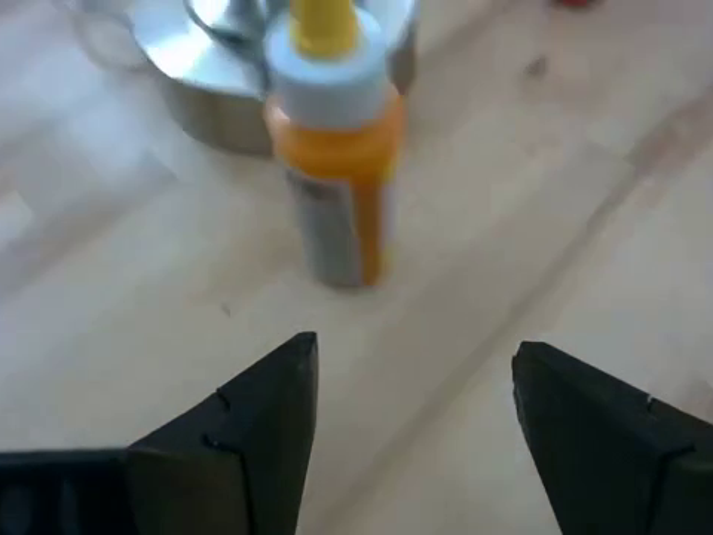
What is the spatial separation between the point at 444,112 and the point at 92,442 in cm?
18.8

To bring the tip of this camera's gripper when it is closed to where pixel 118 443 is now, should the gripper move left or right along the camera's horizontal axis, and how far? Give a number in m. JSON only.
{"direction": "left", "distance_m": 0.093}

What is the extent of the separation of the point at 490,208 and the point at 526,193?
0.017 m

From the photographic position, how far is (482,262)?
0.594ft

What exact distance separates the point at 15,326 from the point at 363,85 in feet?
0.520

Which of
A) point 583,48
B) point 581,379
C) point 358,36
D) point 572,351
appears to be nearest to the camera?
point 581,379

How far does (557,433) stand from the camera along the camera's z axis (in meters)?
0.083

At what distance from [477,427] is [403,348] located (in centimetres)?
3.6

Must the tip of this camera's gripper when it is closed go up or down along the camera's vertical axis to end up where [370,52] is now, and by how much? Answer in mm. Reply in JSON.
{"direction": "up", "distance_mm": 67}

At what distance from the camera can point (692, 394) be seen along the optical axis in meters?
0.154

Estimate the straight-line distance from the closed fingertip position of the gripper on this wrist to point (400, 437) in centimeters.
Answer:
5.7

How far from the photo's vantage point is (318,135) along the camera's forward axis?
0.114 m

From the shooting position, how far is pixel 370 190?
0.132m

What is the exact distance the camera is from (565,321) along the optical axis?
0.552 ft

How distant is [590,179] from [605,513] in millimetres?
157

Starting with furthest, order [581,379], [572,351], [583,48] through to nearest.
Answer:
1. [583,48]
2. [572,351]
3. [581,379]

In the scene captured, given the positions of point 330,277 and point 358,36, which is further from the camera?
point 330,277

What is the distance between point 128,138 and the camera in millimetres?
218

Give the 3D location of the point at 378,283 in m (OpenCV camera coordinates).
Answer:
(0.008, 0.006, 0.179)

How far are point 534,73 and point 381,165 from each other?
141 millimetres

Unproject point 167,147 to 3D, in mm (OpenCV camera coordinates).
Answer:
(-83, -53, 215)

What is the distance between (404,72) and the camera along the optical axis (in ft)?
0.712

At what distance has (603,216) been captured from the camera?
0.614ft

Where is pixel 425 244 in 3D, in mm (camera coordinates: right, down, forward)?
(27, -9, 186)

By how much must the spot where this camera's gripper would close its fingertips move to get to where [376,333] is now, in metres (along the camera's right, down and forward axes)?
(-0.008, 0.003, 0.062)

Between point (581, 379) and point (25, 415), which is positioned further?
point (25, 415)

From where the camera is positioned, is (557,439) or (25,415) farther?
(25,415)
